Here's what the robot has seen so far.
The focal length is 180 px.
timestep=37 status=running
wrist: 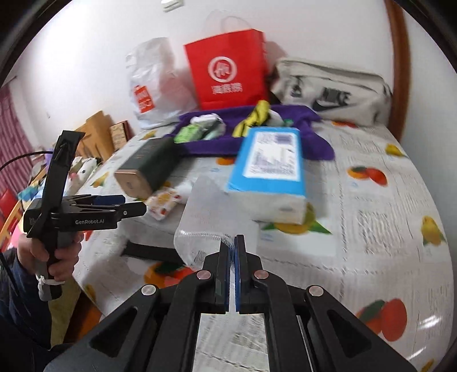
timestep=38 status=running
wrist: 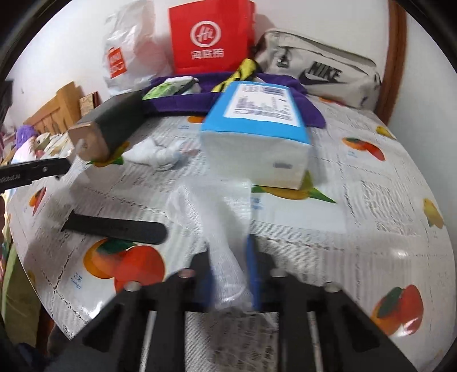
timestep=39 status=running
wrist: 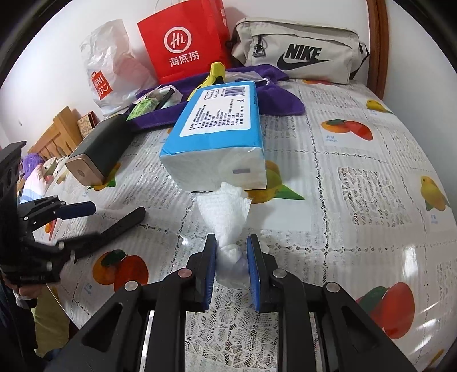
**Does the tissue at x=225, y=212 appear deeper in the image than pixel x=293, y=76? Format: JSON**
{"answer": false}

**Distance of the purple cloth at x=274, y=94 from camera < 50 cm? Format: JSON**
{"answer": true}

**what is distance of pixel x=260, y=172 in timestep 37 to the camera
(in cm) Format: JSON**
{"answer_cm": 20.2}

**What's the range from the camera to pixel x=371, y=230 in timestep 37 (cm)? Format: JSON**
{"answer_cm": 17.4}

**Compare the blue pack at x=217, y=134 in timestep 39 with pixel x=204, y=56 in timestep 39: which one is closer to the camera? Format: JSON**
{"answer": "blue pack at x=217, y=134 in timestep 39"}

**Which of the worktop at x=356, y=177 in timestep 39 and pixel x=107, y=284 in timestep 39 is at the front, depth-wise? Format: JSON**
{"answer": "pixel x=107, y=284 in timestep 39"}

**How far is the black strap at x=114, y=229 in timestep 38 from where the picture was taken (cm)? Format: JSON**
{"answer_cm": 13.1}

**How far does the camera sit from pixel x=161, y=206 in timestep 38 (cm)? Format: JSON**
{"answer_cm": 14.7}

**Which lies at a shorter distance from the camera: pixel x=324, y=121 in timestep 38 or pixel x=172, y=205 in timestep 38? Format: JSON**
{"answer": "pixel x=172, y=205 in timestep 38"}

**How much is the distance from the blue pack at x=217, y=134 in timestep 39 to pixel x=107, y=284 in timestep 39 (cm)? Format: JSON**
{"answer_cm": 18.3}

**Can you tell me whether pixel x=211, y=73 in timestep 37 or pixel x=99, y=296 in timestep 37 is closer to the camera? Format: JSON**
{"answer": "pixel x=99, y=296 in timestep 37"}

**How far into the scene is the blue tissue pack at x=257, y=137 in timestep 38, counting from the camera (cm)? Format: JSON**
{"answer_cm": 12.4}

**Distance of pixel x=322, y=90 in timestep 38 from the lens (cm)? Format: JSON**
{"answer_cm": 35.5}

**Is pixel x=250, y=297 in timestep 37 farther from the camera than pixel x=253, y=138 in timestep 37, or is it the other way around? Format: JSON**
{"answer": "pixel x=253, y=138 in timestep 37"}

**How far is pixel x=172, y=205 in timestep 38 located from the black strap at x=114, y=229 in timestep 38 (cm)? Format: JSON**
{"answer_cm": 6.1}

